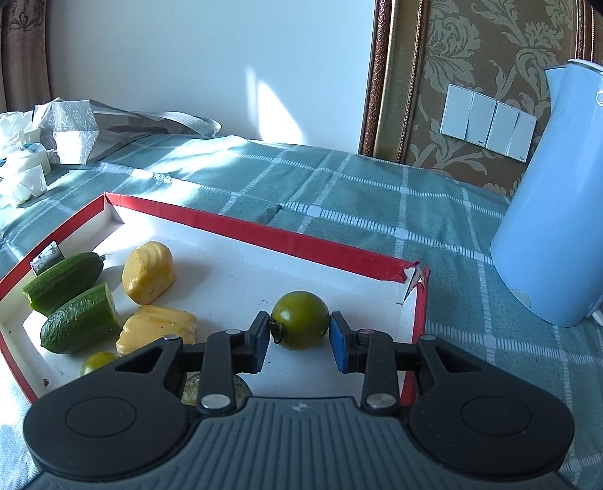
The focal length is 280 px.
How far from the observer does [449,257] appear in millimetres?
244

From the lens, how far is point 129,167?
0.358m

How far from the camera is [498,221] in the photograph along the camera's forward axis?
0.978ft

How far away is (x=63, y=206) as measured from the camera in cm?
28.8

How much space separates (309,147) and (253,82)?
253 mm

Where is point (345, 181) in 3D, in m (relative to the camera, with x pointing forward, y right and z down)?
(0.348, 0.058, -0.088)

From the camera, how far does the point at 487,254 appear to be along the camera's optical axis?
25.1 centimetres

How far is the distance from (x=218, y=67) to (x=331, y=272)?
58.3 cm

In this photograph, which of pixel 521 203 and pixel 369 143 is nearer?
pixel 521 203

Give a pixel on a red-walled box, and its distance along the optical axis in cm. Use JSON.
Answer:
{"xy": [263, 232], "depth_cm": 20.9}

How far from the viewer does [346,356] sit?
9.2 cm

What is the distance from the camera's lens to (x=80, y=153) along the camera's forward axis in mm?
370

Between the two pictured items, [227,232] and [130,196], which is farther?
[130,196]

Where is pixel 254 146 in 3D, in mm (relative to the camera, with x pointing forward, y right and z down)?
(419, -70, -165)

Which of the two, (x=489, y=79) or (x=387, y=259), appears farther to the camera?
(x=489, y=79)

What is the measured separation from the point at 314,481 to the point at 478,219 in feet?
1.143

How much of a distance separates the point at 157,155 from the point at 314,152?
0.256 metres

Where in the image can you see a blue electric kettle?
[557,210]

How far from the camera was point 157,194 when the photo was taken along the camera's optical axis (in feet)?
1.012
